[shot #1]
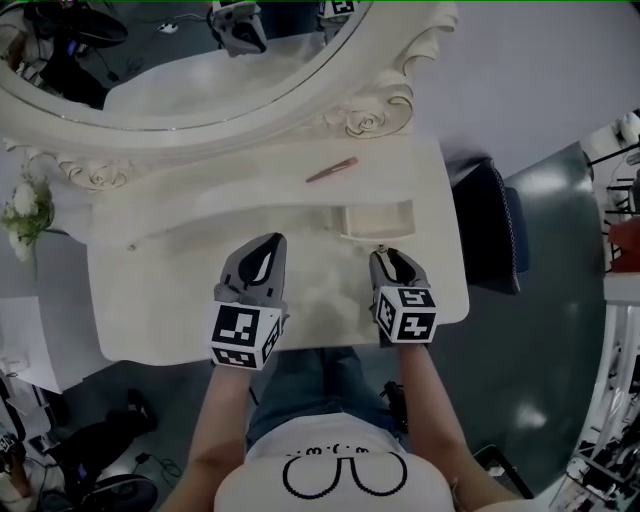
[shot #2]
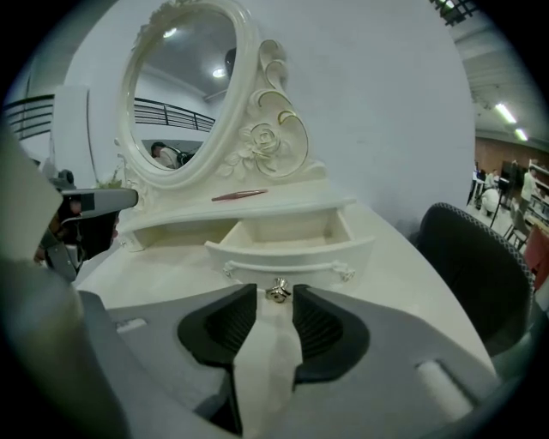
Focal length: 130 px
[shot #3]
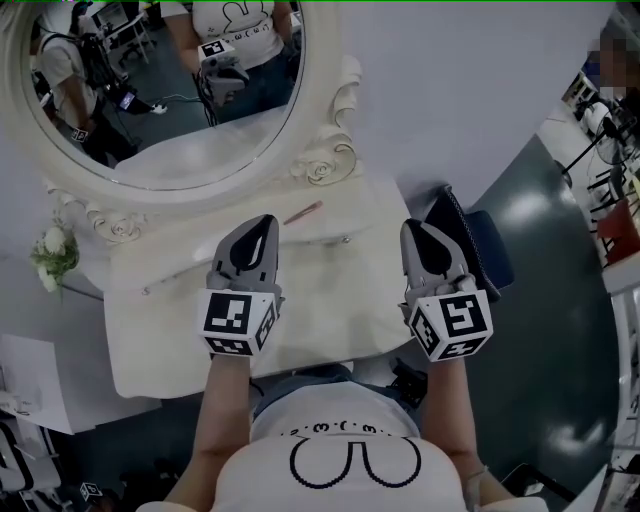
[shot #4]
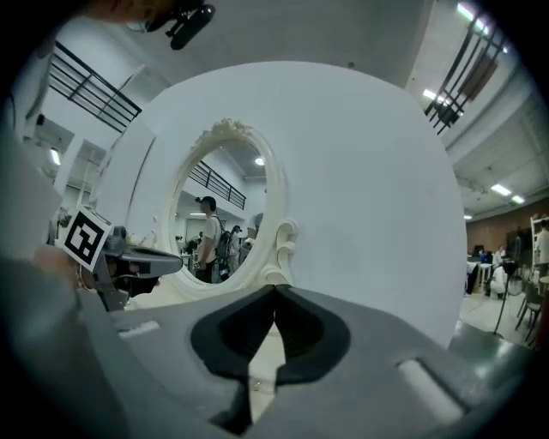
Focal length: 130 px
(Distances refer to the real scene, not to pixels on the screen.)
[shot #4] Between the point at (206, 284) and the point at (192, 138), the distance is 0.682 meters.
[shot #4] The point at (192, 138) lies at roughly 0.536 meters from the camera.
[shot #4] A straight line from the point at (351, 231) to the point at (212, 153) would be 0.624 meters long.
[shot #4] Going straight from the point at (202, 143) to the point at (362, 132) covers 0.656 meters.
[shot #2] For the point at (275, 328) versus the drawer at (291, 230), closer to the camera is the point at (275, 328).
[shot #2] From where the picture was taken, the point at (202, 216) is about 0.191 meters away.
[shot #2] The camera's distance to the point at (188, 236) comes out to 0.325 meters.
